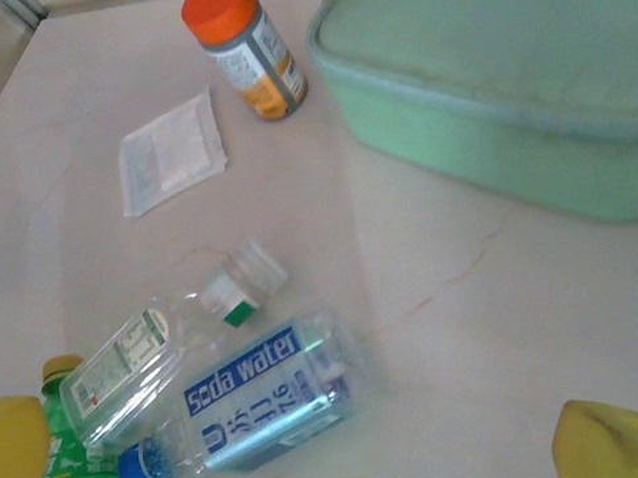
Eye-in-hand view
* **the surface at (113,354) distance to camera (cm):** 31
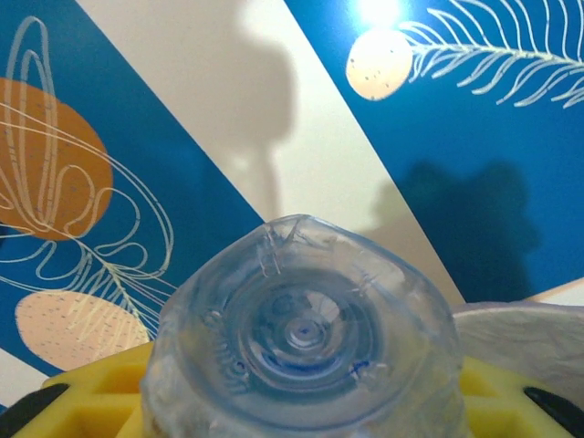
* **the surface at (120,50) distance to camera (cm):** 27
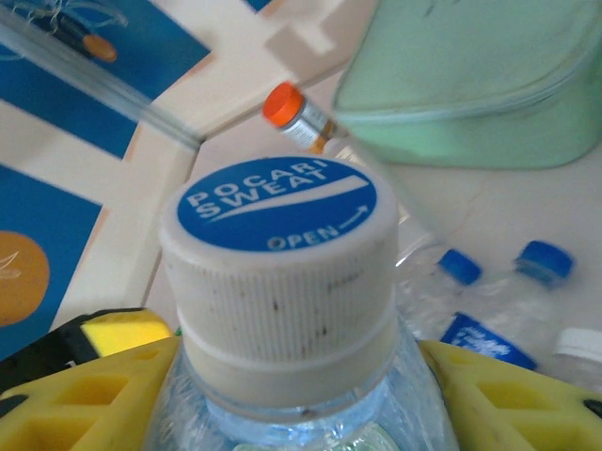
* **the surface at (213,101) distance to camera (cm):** 77
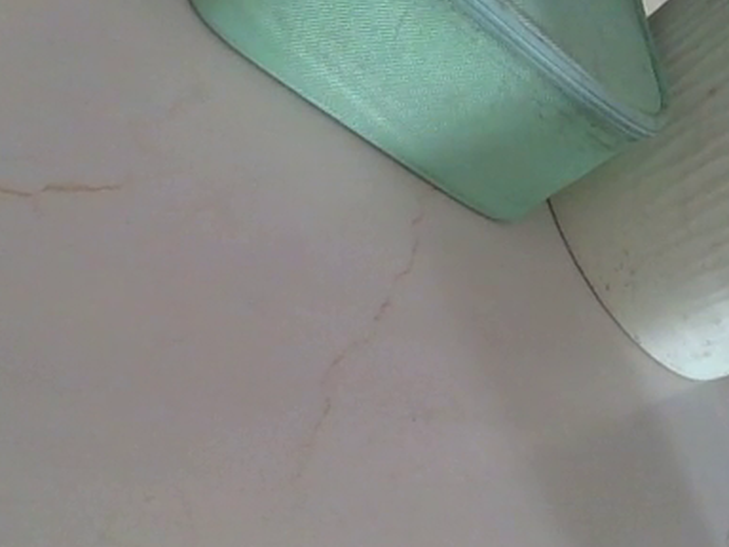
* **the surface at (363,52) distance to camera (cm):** 32
